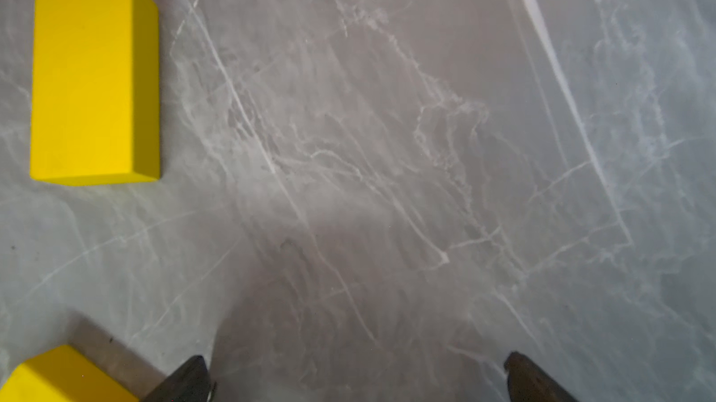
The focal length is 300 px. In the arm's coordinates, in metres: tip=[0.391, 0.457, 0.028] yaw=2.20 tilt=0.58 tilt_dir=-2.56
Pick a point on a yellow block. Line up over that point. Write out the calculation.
Yellow block: at (95, 102)
Where the gripper would land: (359, 361)
Error right in the picture ≈ -0.084 m
Error up in the picture ≈ 0.078 m
Picture right, in the arm's axes = (cos(yaw), sin(yaw)) = (cos(2.20), sin(2.20)) = (-0.589, 0.808)
Picture up, in the arm's axes = (-sin(yaw), cos(yaw)) = (-0.808, -0.589)
Move = error right × picture right + error up × picture up = -0.084 × (-0.589, 0.808) + 0.078 × (-0.808, -0.589) = (-0.014, -0.114) m
Goal = tip + move = (0.391, 0.457) + (-0.014, -0.114) = (0.377, 0.343) m
Length of the move = √((-0.014)² + (-0.114)²) = 0.115 m
Lined up before the move (within 0.02 m)? 0.115 ≥ 0.02, so no
